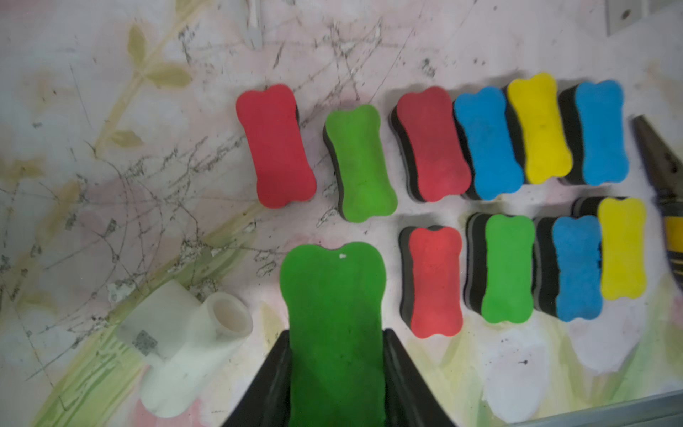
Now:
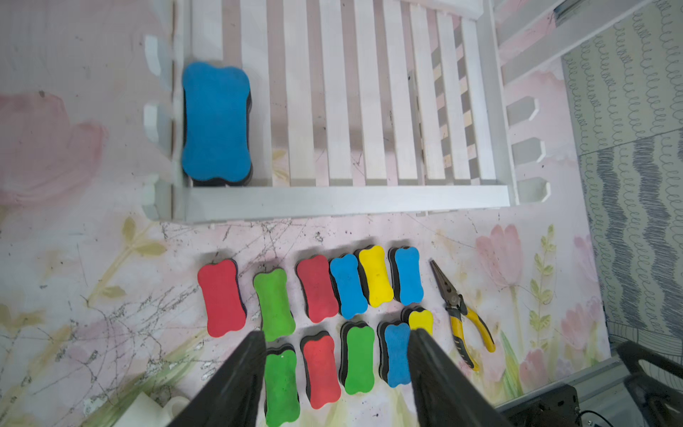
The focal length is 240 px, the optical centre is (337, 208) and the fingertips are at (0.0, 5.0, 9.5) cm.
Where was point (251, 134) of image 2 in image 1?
out of view
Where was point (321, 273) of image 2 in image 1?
[440, 118]
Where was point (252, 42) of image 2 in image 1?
out of view
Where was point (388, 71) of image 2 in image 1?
out of view
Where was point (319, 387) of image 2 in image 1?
[430, 306]
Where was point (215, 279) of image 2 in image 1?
[266, 113]
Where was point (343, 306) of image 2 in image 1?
[478, 177]
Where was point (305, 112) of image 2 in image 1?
out of view
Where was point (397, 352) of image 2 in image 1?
[576, 264]
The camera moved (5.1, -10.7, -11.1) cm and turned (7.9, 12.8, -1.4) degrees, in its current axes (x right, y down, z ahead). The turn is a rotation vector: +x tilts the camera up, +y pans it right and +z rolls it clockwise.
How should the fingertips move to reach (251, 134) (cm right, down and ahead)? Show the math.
In image 1: out of view, so can't triangulate
Depth ≈ 17.0 cm
Right of the camera ≈ -6.1 cm
Down from the camera ≈ -4.9 cm
Offset = (right, down, depth) - fingertips = (-6.1, -4.9, 17.0) - (0.0, 5.0, 9.5) = (-6.1, -9.9, 7.5) cm
Would the fingertips close on that exact spot? no
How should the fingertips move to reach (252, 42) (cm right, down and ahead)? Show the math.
In image 1: out of view, so can't triangulate
Depth ≈ 17.8 cm
Right of the camera ≈ -6.3 cm
Down from the camera ≈ -11.5 cm
Offset = (right, down, depth) - fingertips = (-6.3, -11.5, 17.8) - (0.0, 5.0, 9.5) = (-6.3, -16.5, 8.3) cm
Would the fingertips close on that exact spot? no
